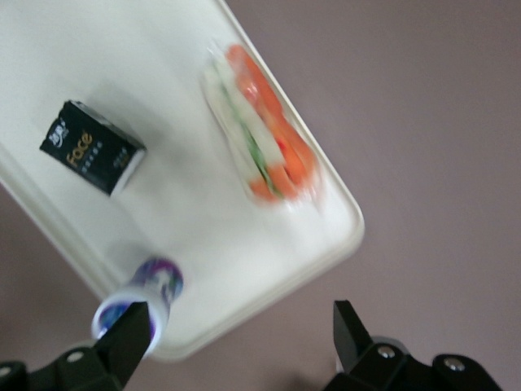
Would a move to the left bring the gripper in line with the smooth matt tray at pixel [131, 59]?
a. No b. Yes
b. Yes
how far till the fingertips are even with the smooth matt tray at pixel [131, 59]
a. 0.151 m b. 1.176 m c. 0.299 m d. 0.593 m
a. 0.151 m
